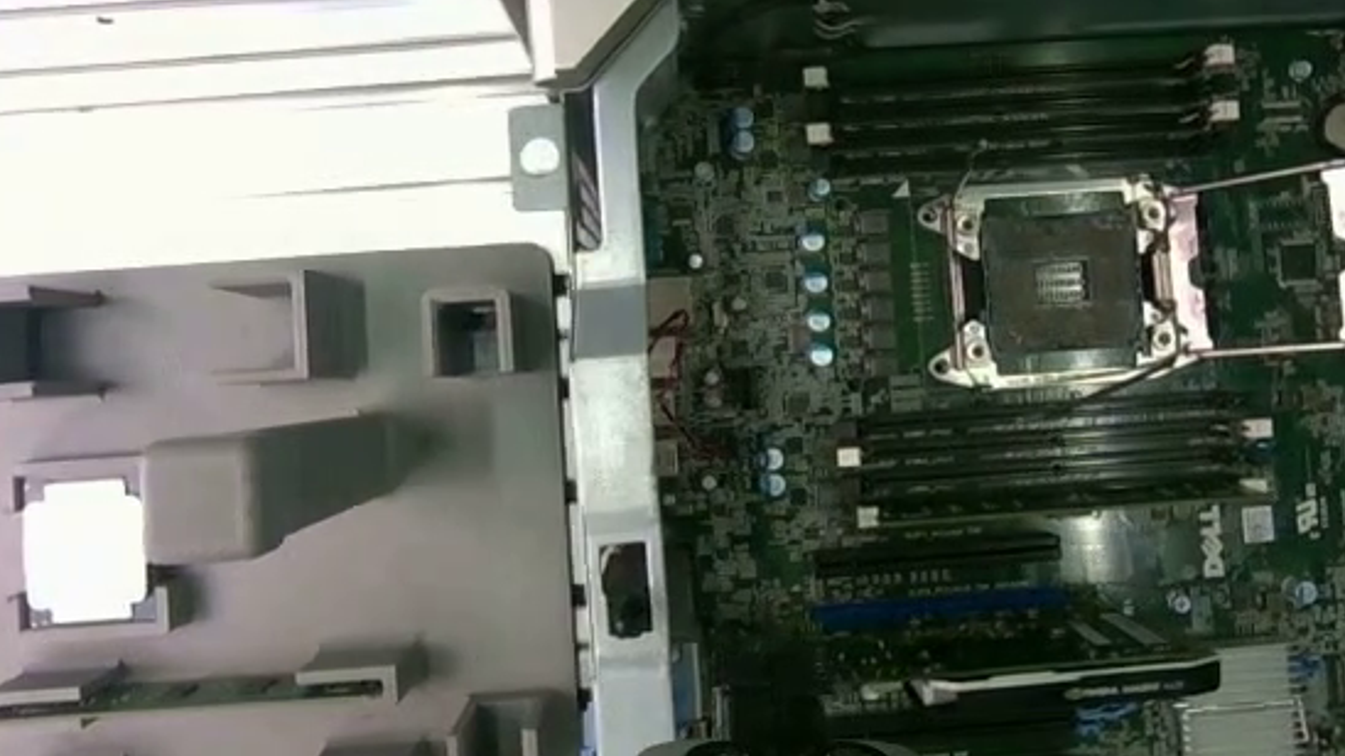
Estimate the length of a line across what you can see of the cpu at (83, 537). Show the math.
True span ~ 5.1 cm
Edge pixels: (80, 482), (88, 622)
Apparent span = sqrt((88 - 80)**2 + (622 - 482)**2) = 140 px
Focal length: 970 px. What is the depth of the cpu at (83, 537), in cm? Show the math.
Depth = focal length * true span / apparent span = 970 * 5.1 / 140 = 35.3 cm
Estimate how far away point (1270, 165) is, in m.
0.364
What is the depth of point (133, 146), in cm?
37.4
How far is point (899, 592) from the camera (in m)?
0.355
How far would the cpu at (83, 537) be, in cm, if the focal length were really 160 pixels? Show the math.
Depth = focal length * true span / apparent span = 160 * 5.1 / 140 = 5.8 cm
